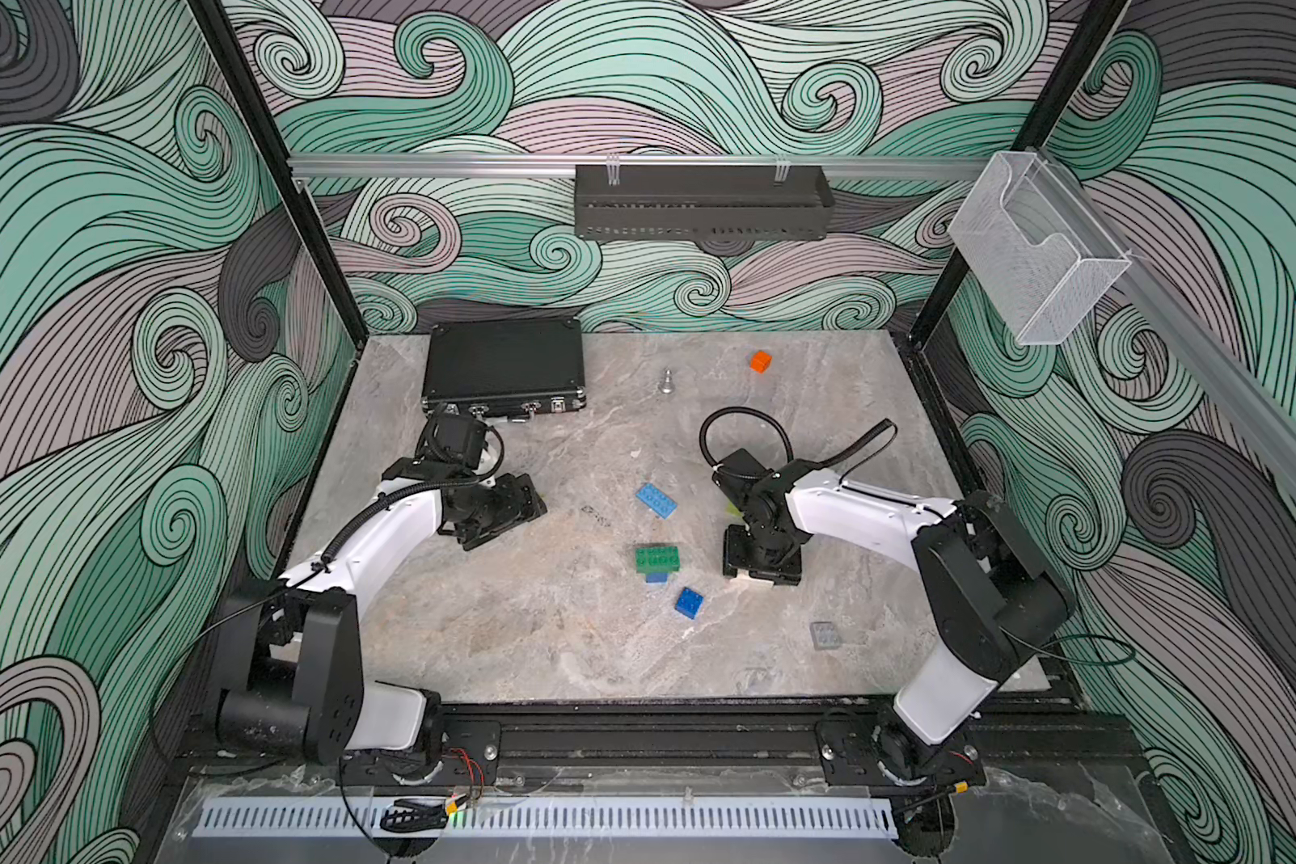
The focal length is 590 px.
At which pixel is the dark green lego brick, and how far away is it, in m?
(648, 560), 0.866 m
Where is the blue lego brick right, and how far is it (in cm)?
(688, 602), 86.1 cm
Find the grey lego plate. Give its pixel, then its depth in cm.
(825, 634), 83.1 cm
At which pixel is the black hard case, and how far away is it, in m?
(545, 369), 1.105 m
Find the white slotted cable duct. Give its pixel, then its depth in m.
(221, 817), 0.709 m
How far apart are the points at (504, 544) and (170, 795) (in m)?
0.498
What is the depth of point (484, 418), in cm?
107.4
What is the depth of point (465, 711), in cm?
80.3
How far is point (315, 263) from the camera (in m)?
1.101
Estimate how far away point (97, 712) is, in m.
0.642
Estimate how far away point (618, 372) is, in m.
1.183
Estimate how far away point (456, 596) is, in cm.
88.4
